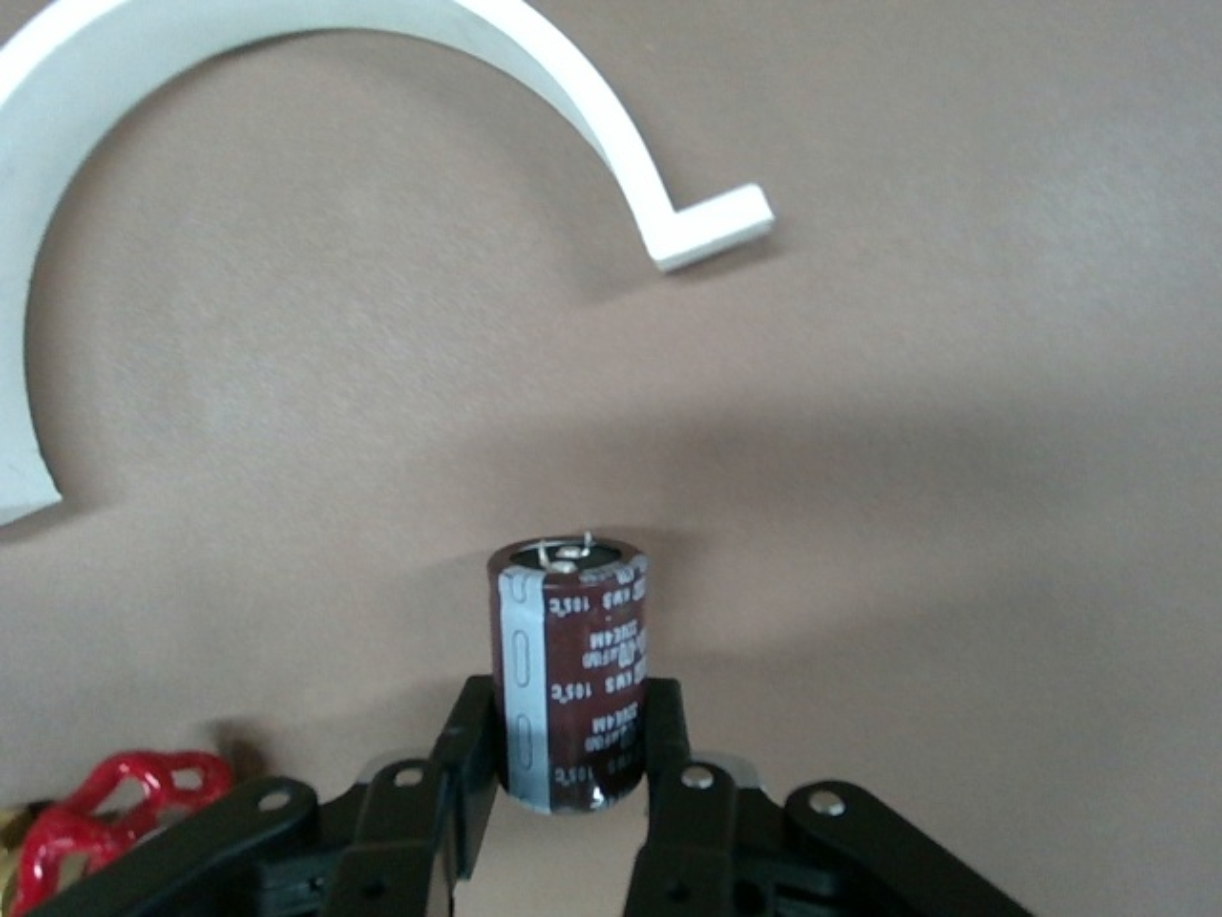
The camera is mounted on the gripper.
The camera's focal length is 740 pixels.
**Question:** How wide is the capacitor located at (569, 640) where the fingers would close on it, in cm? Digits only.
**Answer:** 2.8

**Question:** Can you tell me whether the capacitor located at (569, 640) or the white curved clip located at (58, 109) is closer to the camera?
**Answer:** capacitor

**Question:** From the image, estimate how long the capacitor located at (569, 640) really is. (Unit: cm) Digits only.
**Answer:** 5.0

